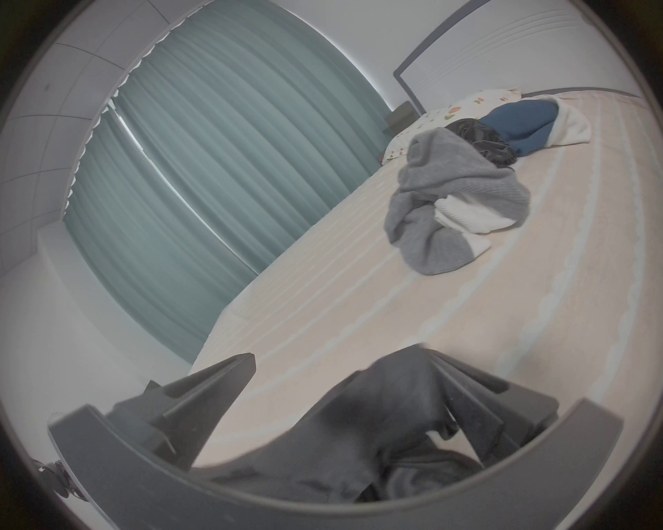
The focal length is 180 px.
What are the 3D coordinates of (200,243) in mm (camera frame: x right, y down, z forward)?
(-1065, -182, 1260)

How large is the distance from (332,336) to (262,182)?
50.41 inches

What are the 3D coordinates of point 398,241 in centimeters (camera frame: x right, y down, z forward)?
(11.5, -4.1, 29.1)

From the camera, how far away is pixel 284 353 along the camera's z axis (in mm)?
294

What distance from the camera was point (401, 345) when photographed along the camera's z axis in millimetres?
168

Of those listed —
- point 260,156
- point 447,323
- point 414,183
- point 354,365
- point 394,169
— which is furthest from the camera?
point 260,156

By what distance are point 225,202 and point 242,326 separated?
3.427 ft

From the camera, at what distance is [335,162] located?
1.222 m

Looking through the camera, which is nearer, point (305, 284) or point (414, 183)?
point (414, 183)

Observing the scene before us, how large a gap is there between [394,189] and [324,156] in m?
0.917

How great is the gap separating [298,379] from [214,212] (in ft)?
4.632

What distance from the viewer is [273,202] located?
1257 mm

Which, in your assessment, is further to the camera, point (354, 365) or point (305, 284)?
point (305, 284)

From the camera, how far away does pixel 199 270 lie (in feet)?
4.396

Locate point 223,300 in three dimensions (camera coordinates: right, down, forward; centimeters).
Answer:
(-98.9, 32.2, 147.6)

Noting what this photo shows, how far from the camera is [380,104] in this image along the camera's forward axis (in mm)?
1116

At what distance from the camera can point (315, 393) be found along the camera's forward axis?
7.48 inches

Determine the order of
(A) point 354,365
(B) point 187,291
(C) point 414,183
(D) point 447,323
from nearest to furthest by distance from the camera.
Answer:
(D) point 447,323, (A) point 354,365, (C) point 414,183, (B) point 187,291

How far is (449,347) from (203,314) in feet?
6.470

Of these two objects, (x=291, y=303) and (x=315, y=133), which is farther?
(x=315, y=133)

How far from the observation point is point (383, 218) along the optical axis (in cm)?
42.4

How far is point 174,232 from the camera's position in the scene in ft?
3.874

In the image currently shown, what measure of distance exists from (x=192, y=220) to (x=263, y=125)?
908mm
